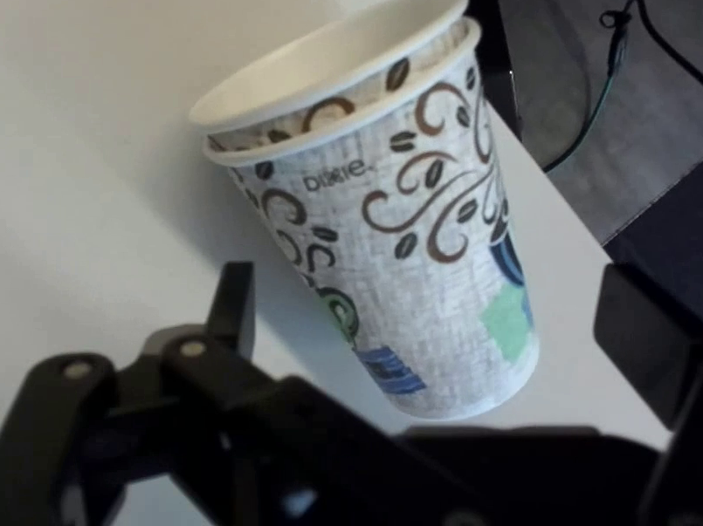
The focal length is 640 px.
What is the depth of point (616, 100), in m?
1.083
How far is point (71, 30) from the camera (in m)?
0.223
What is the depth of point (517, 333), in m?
0.205
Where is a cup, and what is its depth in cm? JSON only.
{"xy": [362, 165], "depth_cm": 16.4}
